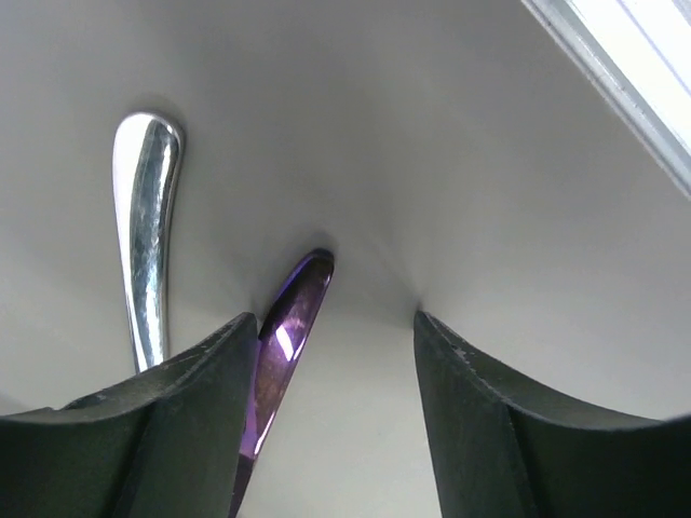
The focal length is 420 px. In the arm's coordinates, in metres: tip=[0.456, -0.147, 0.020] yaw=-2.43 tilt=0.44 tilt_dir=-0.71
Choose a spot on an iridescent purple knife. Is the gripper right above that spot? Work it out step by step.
Iridescent purple knife: at (292, 315)
Going straight down, the gripper lands at: (335, 316)
Error right in the image ≈ -0.014 m
Error up in the image ≈ 0.003 m
Image right, in the arm's axes = (cos(yaw), sin(yaw)) = (cos(-2.43), sin(-2.43)) = (-0.757, -0.653)
Image up, in the arm's axes = (-sin(yaw), cos(yaw)) = (0.653, -0.757)
Move = error right × image right + error up × image up = -0.014 × (-0.757, -0.653) + 0.003 × (0.653, -0.757) = (0.013, 0.007) m
Target = tip + move = (0.456, -0.147) + (0.013, 0.007) = (0.469, -0.140) m
Distance to move = √(0.013² + 0.007²) = 0.015 m
Lined up (within 0.02 m)? 0.015 < 0.02, so yes
